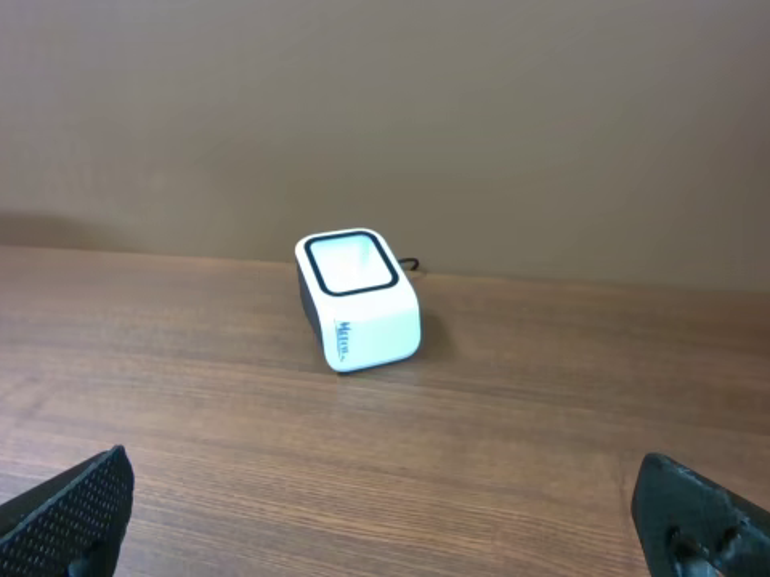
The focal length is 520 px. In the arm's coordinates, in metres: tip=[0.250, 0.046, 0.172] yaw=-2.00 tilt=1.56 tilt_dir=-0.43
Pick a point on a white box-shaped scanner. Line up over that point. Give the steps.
White box-shaped scanner: at (358, 295)
Where the gripper would land: below the image
Offset right in the image ≈ -0.024 m
Offset up in the image ≈ 0.329 m
Image right, in the arm's axes = (cos(yaw), sin(yaw)) = (cos(-2.00), sin(-2.00)) = (-0.416, -0.909)
Image up, in the arm's axes = (-sin(yaw), cos(yaw)) = (0.909, -0.416)
Move = offset right × image right + offset up × image up = -0.024 × (-0.416, -0.909) + 0.329 × (0.909, -0.416) = (0.309, -0.115) m
New position = tip + move = (0.250, 0.046) + (0.309, -0.115) = (0.559, -0.069) m
Distance to move = √(0.309² + (-0.115)²) = 0.330 m
Lined up before the move (within 0.02 m)? 0.330 ≥ 0.02, so no
